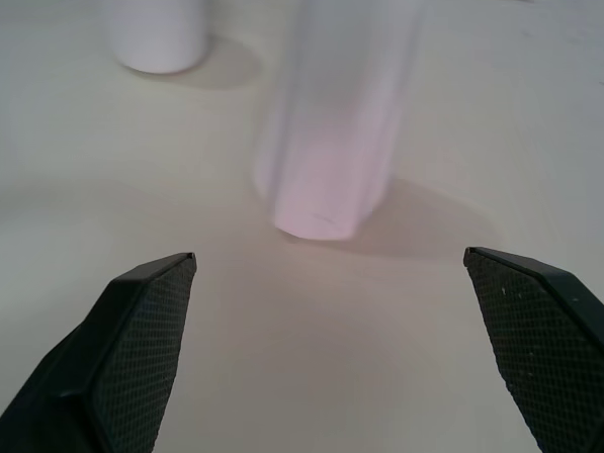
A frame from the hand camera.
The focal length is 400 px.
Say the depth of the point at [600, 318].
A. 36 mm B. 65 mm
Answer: B.
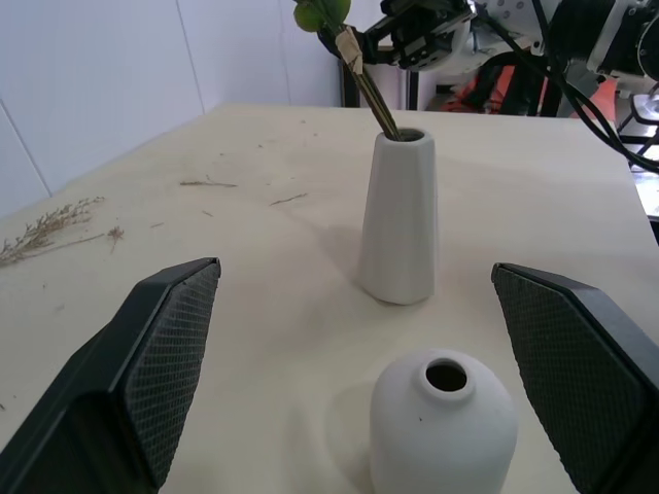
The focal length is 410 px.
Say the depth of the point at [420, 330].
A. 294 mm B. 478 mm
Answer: A.
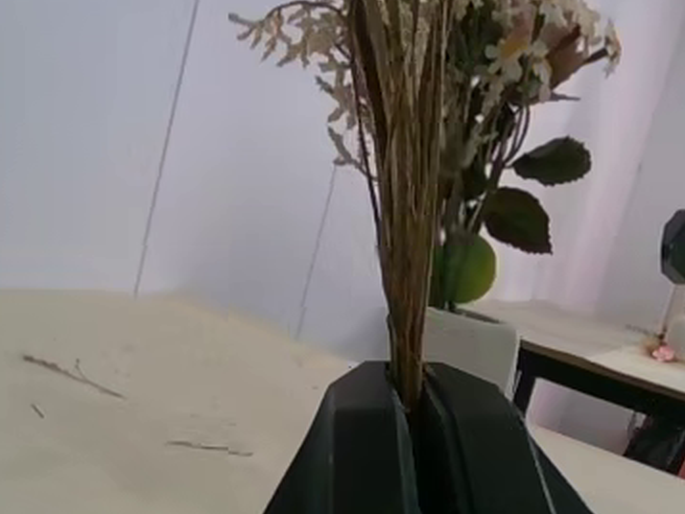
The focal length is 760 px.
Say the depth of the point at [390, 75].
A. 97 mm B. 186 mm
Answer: A.
